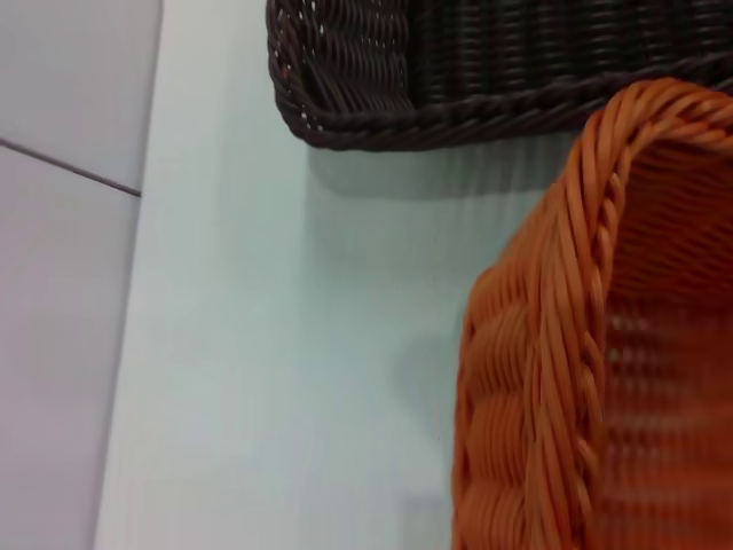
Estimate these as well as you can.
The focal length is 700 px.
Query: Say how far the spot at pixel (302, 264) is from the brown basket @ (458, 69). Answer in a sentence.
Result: I get 13.3 centimetres.
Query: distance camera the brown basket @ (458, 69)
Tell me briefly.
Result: 34.9 centimetres.
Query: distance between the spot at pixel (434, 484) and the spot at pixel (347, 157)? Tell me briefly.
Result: About 18.0 centimetres, straight-line.
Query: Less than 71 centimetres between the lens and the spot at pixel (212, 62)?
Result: yes
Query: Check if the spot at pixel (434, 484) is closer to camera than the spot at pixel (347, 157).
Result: yes
